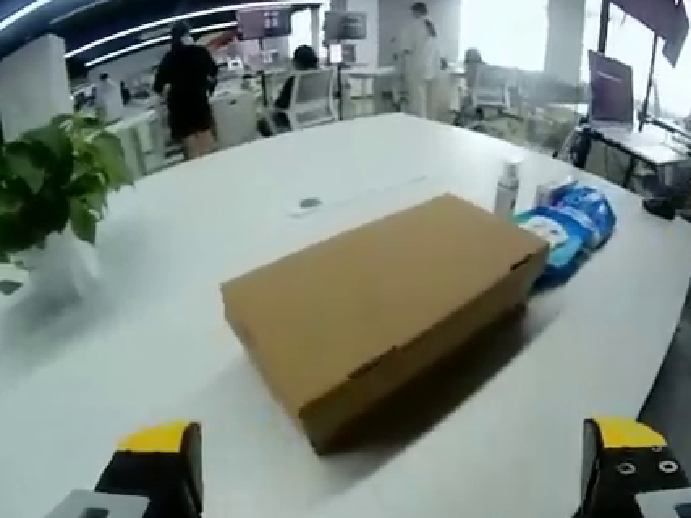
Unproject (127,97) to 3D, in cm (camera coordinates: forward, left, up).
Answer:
(424.1, 362.1, 258.0)

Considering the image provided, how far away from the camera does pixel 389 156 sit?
833mm

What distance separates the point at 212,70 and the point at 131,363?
274.5 cm

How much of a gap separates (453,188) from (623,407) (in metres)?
0.52

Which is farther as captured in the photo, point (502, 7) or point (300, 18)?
point (300, 18)

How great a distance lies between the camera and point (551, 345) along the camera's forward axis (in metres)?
0.31

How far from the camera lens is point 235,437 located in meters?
0.27

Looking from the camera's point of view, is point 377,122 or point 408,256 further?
point 377,122

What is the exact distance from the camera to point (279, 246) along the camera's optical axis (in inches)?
20.50

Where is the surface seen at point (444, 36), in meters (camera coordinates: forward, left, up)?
(4.623, -1.487, 3.721)

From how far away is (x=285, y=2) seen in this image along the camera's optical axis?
526.3cm

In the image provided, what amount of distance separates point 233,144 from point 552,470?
3.26 metres

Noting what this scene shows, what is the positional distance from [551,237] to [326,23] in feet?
11.81

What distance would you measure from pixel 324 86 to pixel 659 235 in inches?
106.81

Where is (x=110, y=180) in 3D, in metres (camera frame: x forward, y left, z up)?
(0.478, 0.411, 0.137)

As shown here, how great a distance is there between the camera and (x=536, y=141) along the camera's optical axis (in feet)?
7.54

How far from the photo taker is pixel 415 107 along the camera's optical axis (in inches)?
140.60

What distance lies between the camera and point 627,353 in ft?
0.92

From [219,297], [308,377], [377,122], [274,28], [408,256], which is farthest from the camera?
[274,28]

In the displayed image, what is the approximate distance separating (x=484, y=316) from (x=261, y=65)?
3510mm

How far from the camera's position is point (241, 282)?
302mm

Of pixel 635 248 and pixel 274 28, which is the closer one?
pixel 635 248

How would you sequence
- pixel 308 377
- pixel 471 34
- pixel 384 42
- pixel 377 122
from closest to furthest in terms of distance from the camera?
pixel 308 377 → pixel 377 122 → pixel 471 34 → pixel 384 42
